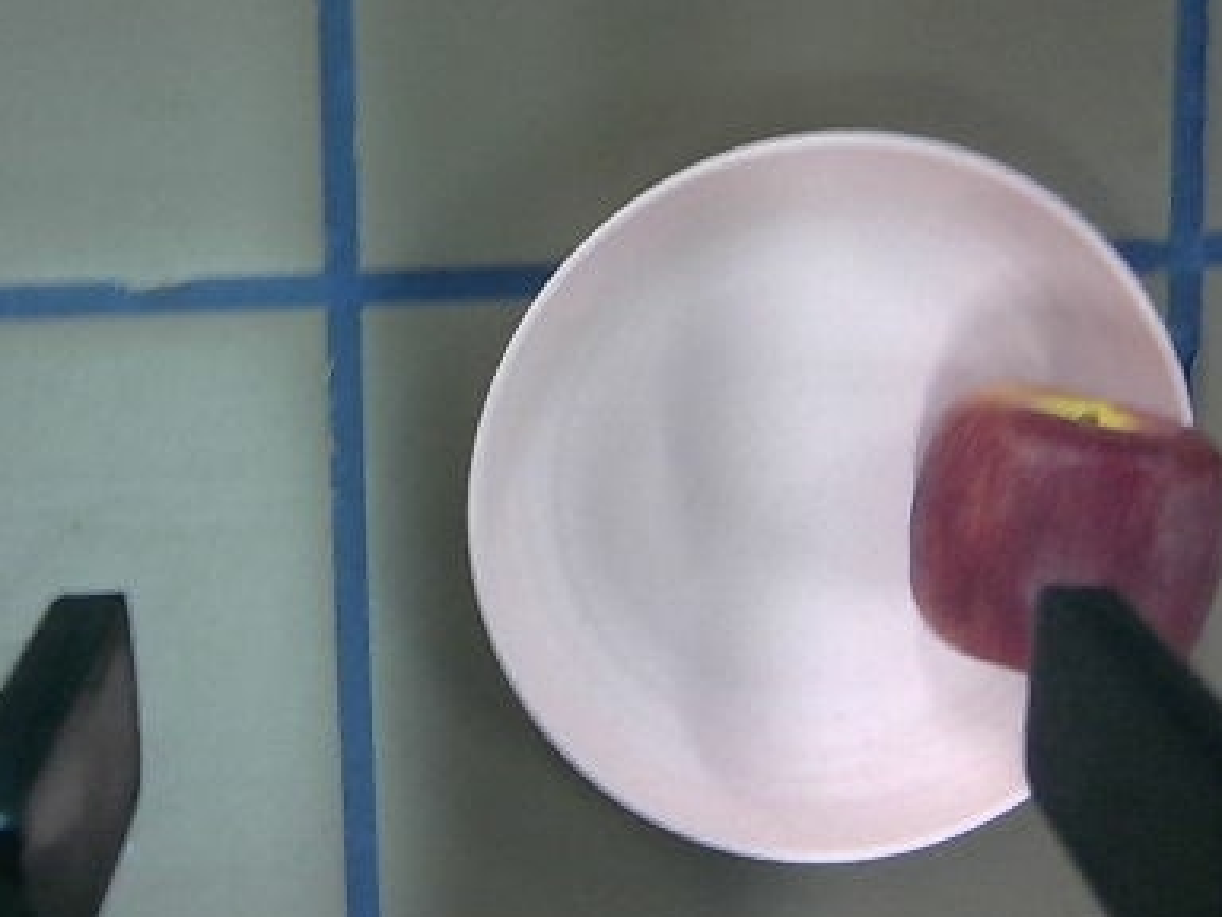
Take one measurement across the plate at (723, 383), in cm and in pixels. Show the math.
Physical span ≈ 19.9 cm
Edge pixels: (657, 824), (950, 146)
Apparent span = sqrt((950 - 657)^2 + (824 - 146)^2) = 739 px
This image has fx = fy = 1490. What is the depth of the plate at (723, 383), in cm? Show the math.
Depth = focal length * physical span / apparent span = 1490 * 19.9 / 739 = 40.1 cm
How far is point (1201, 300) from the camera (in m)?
0.421
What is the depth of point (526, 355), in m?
0.396
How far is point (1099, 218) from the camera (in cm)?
41.9
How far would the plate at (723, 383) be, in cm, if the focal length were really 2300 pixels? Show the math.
Depth = focal length * physical span / apparent span = 2300 * 19.9 / 739 = 61.9 cm
